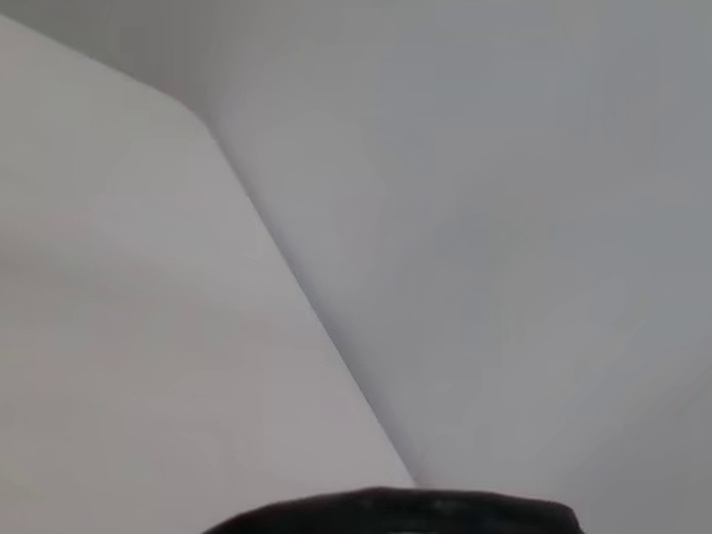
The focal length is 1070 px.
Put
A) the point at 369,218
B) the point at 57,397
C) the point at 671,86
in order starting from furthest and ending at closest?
1. the point at 369,218
2. the point at 671,86
3. the point at 57,397

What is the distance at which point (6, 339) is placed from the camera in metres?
0.434

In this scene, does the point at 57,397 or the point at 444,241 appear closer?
the point at 57,397

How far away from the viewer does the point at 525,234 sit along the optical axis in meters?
0.560

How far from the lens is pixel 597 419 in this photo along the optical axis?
1.642 feet

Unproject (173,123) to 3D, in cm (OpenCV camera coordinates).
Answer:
(-12.3, -9.7, 75.0)

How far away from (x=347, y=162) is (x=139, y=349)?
0.765 feet

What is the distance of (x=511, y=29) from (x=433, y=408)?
0.218 metres

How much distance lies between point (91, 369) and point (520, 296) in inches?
8.57

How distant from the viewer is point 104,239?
0.550 metres

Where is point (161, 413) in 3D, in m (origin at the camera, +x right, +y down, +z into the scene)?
(-0.081, 0.061, 0.458)

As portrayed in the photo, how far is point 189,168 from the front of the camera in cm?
70.3

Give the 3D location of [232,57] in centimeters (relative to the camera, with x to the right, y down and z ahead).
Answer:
(-8.9, -15.2, 80.0)

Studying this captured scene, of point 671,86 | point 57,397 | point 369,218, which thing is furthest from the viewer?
point 369,218

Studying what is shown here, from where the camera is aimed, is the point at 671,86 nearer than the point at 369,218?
Yes

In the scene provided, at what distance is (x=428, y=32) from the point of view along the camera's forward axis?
0.656 m

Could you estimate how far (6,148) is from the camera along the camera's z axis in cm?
56.3

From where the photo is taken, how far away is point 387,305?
0.618 metres

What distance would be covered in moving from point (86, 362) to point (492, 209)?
234mm

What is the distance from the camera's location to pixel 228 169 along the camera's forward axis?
2.451 feet

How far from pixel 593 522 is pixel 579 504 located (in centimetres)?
1.1

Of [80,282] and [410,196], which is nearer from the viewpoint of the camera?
[80,282]

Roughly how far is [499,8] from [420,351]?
8.01 inches
